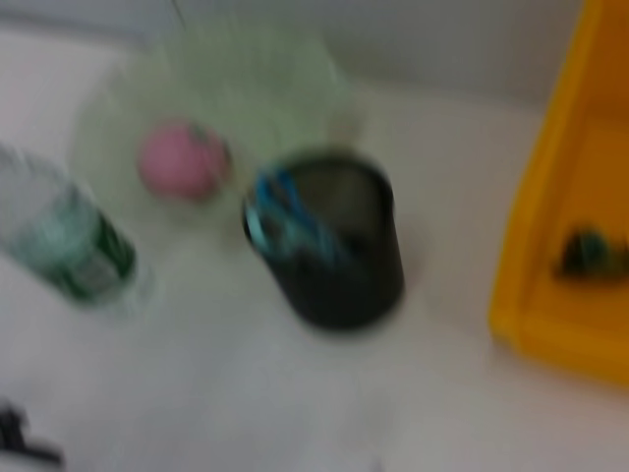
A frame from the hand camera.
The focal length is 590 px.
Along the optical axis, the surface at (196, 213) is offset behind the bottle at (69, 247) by 9 centimeters.
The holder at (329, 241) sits 30 centimeters from the camera.
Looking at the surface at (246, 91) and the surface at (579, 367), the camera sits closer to the surface at (579, 367).
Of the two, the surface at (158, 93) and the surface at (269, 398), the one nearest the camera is the surface at (269, 398).
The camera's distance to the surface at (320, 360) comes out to 36 centimeters.
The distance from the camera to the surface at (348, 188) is 33 centimeters.
